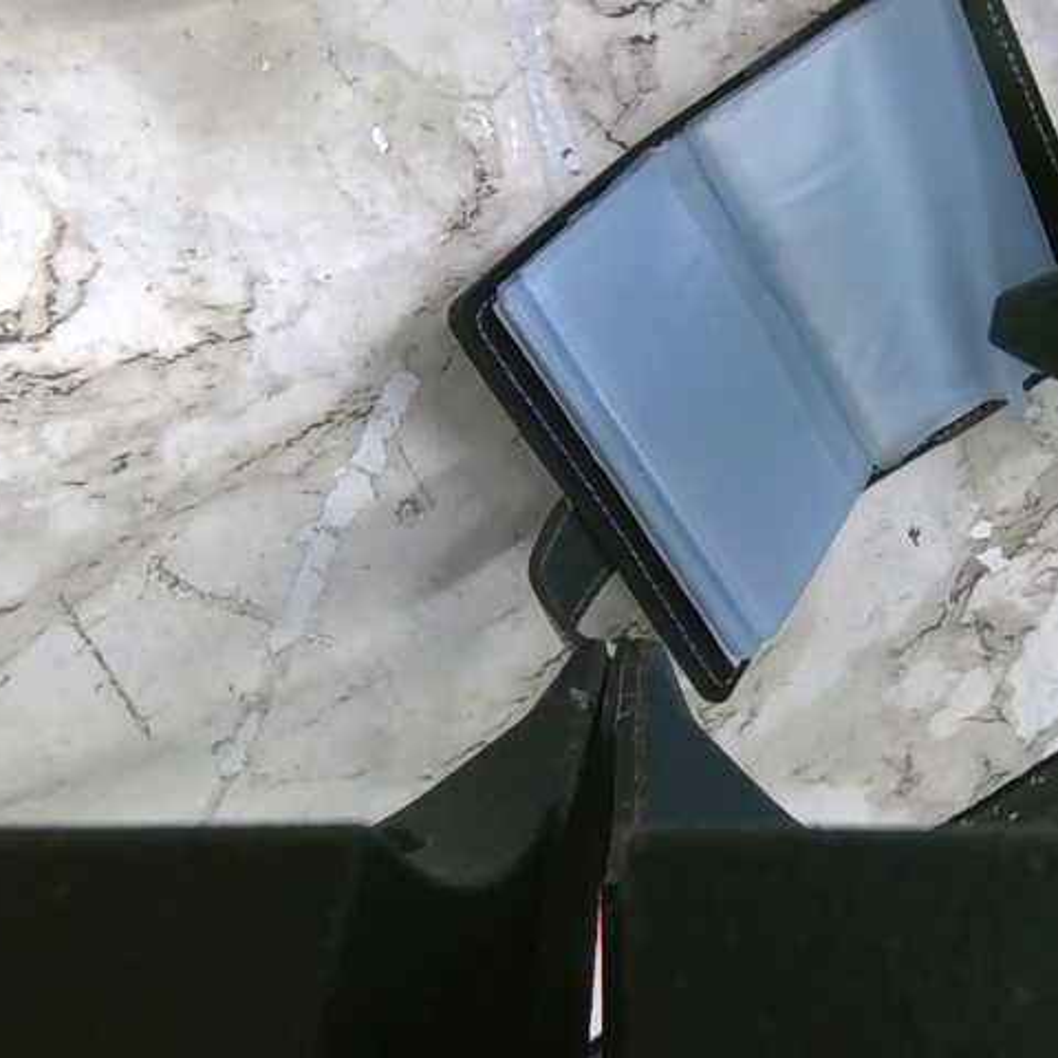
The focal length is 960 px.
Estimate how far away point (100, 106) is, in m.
0.168
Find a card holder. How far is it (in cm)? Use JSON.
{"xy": [726, 329], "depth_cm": 20.9}
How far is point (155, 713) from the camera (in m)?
0.187
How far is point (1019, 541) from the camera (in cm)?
28.6
